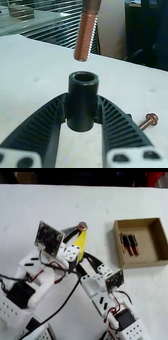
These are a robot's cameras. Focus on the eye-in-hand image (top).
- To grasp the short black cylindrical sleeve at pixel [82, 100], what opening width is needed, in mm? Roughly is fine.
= 20
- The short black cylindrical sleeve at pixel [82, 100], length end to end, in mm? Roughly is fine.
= 42
